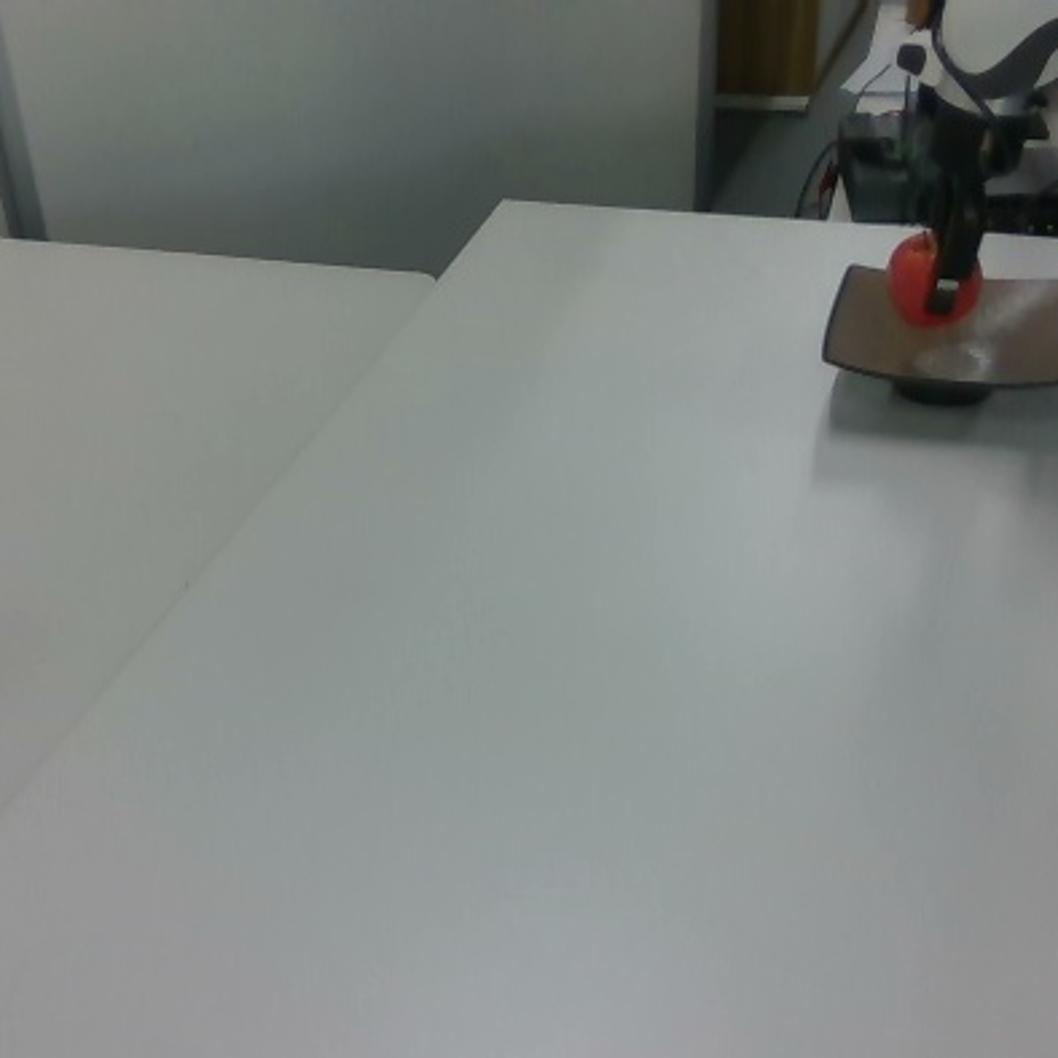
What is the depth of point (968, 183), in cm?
134.3
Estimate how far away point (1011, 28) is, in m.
1.13
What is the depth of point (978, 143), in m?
1.32
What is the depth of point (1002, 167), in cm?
133.4
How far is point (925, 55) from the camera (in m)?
1.33
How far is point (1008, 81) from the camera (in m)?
1.16
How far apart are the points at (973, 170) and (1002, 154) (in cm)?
2.5
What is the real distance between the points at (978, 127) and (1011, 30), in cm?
18.4
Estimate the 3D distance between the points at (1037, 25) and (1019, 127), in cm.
20.4
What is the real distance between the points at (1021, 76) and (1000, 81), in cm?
1.6
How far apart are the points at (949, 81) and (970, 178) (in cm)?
8.0
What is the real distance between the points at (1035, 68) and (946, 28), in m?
0.07
